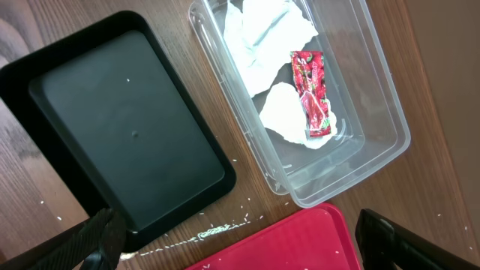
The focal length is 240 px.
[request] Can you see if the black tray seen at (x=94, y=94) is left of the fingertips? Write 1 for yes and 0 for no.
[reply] 1
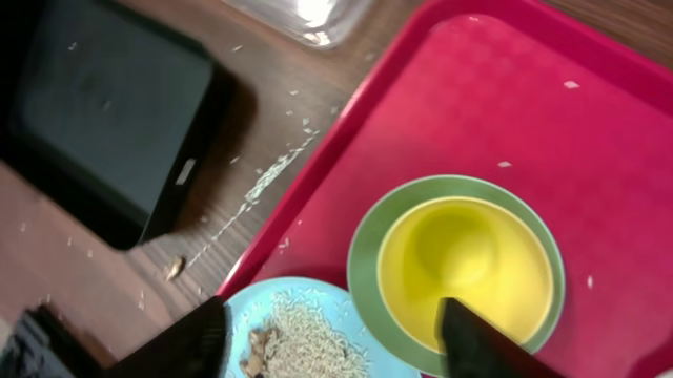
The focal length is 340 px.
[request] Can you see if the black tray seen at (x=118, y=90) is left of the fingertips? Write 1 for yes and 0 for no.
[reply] 1
